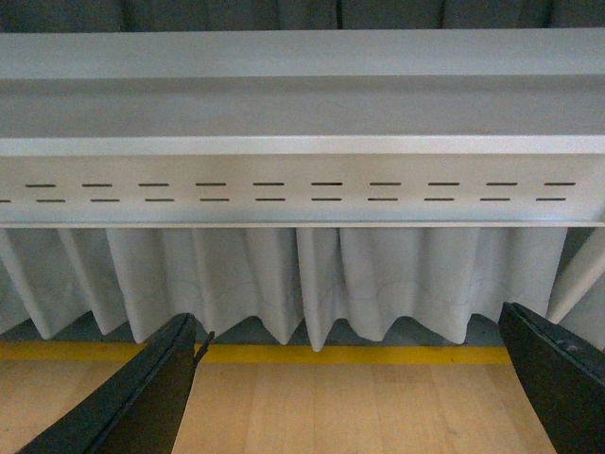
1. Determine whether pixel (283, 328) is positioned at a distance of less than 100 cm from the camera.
yes
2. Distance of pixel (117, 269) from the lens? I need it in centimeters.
72.5 cm
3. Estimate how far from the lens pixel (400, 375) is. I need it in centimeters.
77.8 cm
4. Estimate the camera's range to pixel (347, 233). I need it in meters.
0.720 m
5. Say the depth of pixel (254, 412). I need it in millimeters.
709 mm
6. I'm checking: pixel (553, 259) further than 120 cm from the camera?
no
